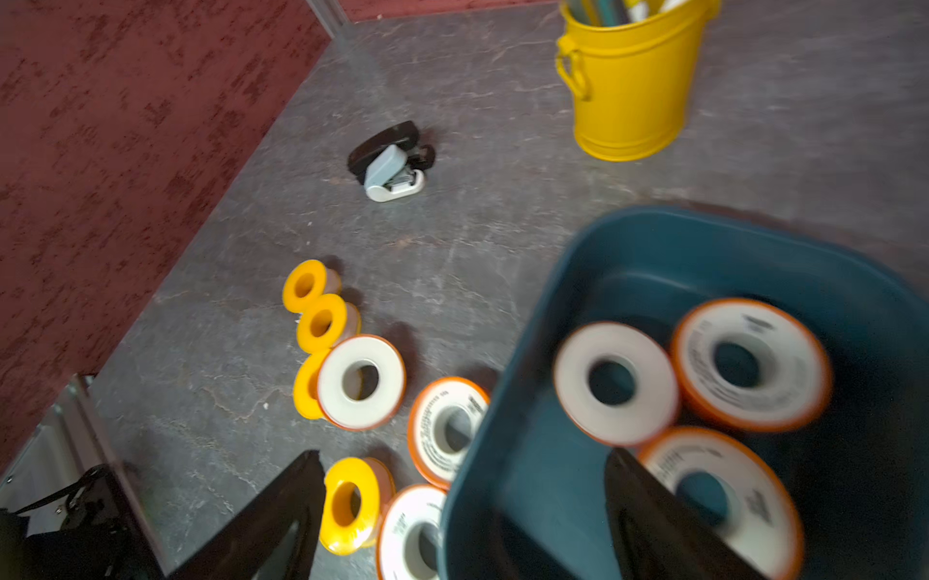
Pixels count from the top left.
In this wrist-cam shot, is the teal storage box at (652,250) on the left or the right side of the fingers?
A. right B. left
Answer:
A
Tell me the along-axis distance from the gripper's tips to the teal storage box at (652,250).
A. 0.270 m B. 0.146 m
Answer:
B
